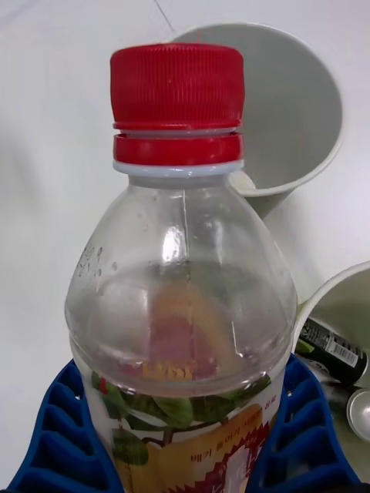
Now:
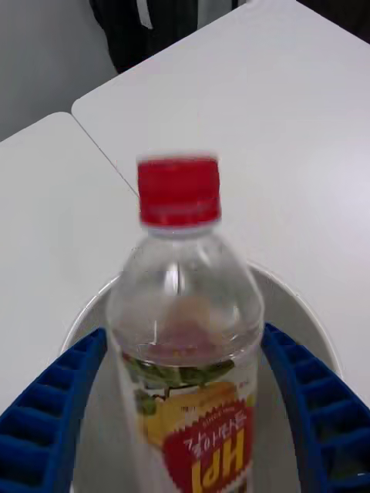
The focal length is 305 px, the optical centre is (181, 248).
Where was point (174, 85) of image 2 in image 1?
out of view
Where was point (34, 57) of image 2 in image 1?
out of view
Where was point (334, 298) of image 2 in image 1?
[338, 168]
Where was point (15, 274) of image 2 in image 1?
[68, 95]
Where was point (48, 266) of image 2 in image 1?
[98, 95]
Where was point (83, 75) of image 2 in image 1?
out of view
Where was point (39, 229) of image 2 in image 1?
[94, 65]
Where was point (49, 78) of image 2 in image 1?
out of view
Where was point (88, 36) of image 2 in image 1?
out of view
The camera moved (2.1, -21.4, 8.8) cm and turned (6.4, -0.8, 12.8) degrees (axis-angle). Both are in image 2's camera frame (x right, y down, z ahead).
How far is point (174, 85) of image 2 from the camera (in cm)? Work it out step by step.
Same point in image 1: out of view, so can't triangulate
Estimated depth ≈ 64.7 cm
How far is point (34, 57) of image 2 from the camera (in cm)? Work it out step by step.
Same point in image 1: out of view, so can't triangulate
Estimated depth ≈ 107.4 cm
